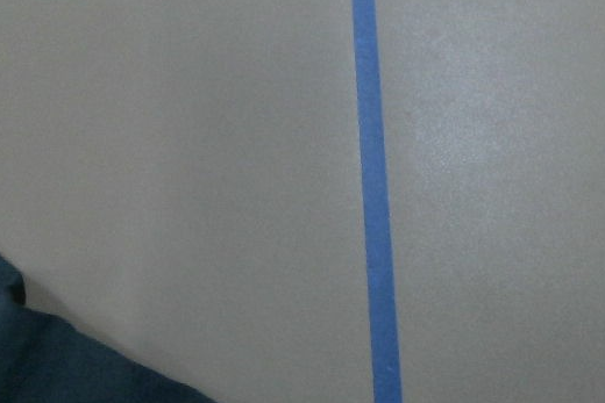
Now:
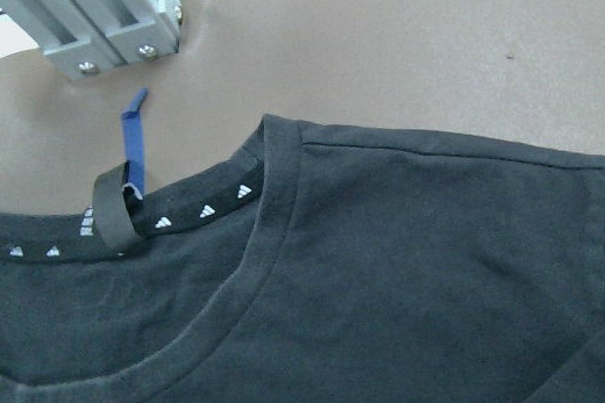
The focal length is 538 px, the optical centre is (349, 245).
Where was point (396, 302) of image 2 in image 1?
out of view
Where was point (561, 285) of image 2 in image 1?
out of view
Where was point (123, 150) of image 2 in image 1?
out of view
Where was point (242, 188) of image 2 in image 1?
out of view
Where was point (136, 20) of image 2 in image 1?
out of view
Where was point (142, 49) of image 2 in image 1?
out of view
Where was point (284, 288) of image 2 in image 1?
out of view
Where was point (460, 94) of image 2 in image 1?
out of view
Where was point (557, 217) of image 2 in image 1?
out of view
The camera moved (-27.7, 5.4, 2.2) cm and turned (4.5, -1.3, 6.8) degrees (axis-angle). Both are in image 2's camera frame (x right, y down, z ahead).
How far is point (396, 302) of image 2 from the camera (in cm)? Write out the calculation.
Match in image 1: out of view, so can't triangulate
Depth: about 21.3 cm
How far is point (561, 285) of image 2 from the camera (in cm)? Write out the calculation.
Match in image 1: out of view, so can't triangulate
Depth: about 20.2 cm
